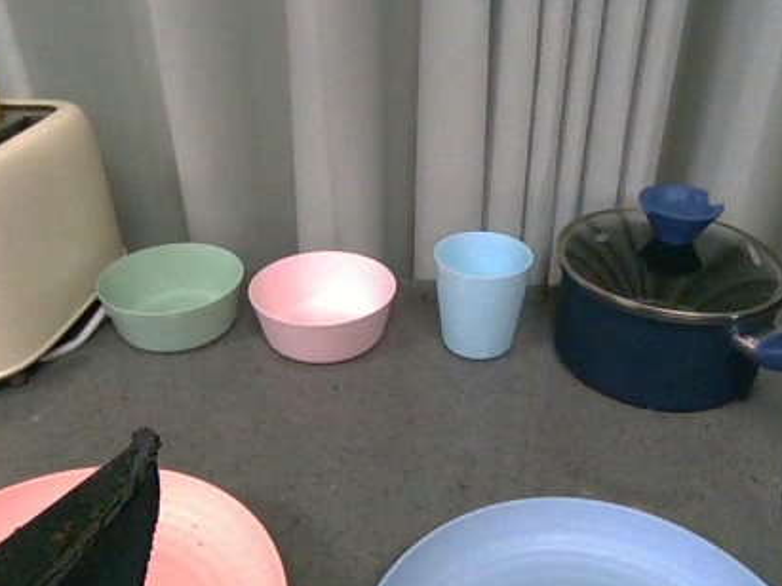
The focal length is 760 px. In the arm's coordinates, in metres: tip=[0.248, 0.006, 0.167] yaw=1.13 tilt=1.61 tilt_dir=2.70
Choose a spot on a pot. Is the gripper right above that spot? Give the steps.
Pot: pixel (670, 309)
Spot straight below the gripper: below the picture
Offset right in the picture ≈ 0.165 m
Offset up in the picture ≈ 0.365 m
Picture right, in the arm's axes = (cos(yaw), sin(yaw)) = (cos(1.13), sin(1.13)) = (0.427, 0.904)
Picture up, in the arm's axes = (-sin(yaw), cos(yaw)) = (-0.904, 0.427)
Move = offset right * picture right + offset up * picture up = 0.165 * (0.427, 0.904) + 0.365 * (-0.904, 0.427) = (-0.260, 0.305) m
Target = tip + move = (0.248, 0.006) + (-0.260, 0.305) = (-0.012, 0.311) m
Length of the move = sqrt((-0.260)^2 + 0.305^2) = 0.401 m
Lined up (within 0.02 m)? 0.401 >= 0.02, so no
